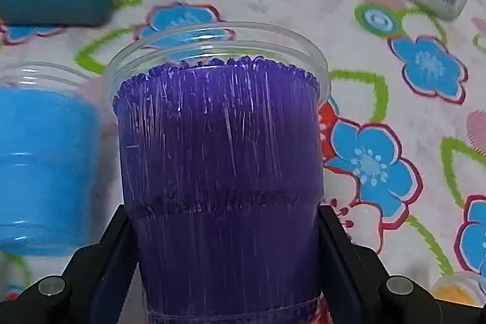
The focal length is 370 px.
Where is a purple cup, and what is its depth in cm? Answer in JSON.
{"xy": [221, 189], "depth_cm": 8.7}
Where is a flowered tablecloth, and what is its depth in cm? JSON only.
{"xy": [419, 93], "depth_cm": 26.9}
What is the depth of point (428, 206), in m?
0.207
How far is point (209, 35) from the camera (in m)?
0.095
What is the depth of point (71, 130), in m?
0.159
